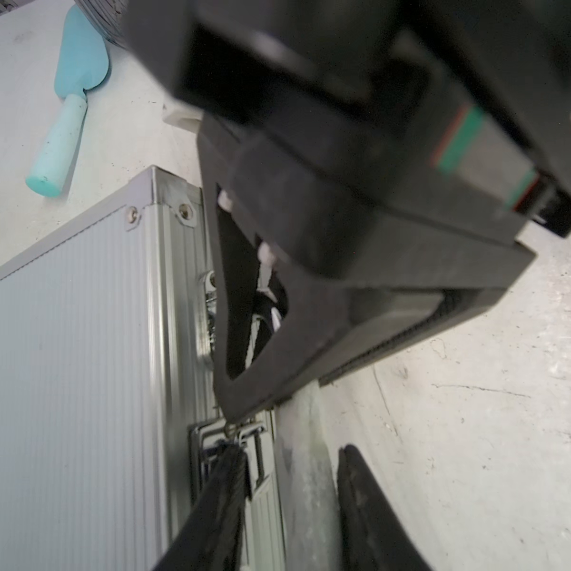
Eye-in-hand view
**Question:** gripper pushed 2.9 cm where it points... still short of the ribbed silver case at (55,376)?
**Answer:** Yes.

**Question:** Which direction and how far sideways to align the fingertips with the ribbed silver case at (55,376)?
**Answer:** 10.5 cm to the left.

